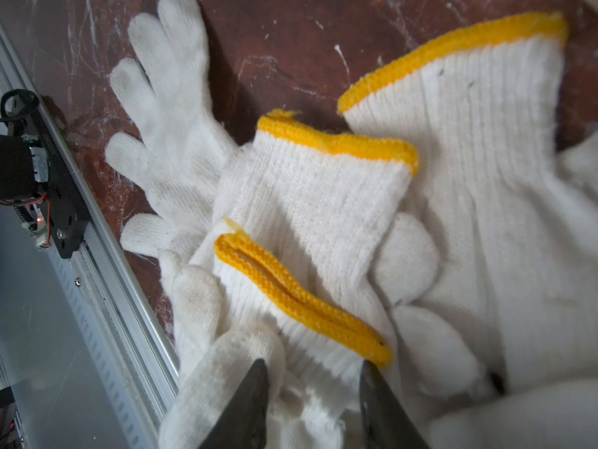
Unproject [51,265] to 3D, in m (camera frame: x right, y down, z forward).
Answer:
(-0.302, 0.046, 0.323)

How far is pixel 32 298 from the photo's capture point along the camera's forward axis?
373mm

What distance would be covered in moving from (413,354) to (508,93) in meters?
0.082

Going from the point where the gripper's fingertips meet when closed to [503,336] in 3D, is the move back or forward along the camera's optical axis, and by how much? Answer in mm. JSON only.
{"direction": "back", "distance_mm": 28}

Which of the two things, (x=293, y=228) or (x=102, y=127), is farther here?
(x=102, y=127)

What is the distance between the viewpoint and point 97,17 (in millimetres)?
223

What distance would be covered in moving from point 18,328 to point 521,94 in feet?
2.146

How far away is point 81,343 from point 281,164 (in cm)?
33.6

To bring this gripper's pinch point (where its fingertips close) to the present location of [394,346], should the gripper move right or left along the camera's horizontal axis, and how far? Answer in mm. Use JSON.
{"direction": "right", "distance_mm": 26}

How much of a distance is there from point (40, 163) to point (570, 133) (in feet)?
1.333

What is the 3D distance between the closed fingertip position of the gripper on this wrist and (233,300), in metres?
0.041

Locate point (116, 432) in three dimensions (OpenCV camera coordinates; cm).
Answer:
(-18.7, 19.9, 26.8)

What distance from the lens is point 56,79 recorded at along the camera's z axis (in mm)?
278

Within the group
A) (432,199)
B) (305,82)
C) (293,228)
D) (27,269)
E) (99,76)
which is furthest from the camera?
(27,269)

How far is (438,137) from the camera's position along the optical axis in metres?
0.084

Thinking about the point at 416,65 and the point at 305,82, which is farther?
the point at 305,82

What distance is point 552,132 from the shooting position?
7.0 centimetres

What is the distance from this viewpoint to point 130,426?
24.9cm

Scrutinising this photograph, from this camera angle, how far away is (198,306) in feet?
0.375

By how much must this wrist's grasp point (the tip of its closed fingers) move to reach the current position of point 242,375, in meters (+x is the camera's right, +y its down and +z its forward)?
(-0.024, -0.004, -0.010)

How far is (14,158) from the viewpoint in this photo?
0.266 meters

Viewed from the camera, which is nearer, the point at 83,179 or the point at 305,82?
the point at 305,82

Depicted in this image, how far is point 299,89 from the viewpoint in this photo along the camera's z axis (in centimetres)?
12.7

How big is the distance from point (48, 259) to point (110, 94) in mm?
229

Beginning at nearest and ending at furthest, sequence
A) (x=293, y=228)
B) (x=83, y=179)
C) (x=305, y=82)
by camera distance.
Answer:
(x=293, y=228) → (x=305, y=82) → (x=83, y=179)

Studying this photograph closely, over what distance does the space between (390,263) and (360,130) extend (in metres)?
0.053

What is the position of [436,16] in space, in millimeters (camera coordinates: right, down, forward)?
(52, -73, 93)
